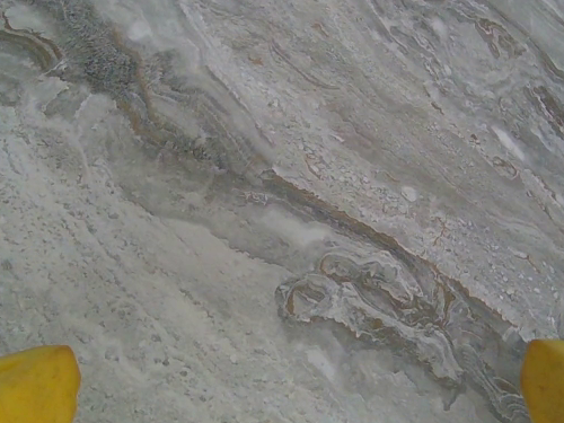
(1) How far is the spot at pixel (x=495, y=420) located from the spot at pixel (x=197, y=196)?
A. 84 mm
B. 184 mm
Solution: B.
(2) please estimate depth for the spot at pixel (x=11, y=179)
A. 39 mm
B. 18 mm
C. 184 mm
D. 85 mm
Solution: C.
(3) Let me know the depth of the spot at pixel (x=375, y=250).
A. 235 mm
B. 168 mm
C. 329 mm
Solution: A.
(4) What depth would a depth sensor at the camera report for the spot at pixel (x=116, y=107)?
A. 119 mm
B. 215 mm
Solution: B.
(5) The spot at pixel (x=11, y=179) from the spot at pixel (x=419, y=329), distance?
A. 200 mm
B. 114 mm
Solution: A.
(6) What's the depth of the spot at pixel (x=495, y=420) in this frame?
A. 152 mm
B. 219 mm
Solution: B.
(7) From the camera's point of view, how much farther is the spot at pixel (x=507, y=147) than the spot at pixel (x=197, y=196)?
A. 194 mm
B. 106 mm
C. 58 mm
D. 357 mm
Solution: B.
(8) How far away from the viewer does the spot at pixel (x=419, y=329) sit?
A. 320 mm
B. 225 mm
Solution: B.
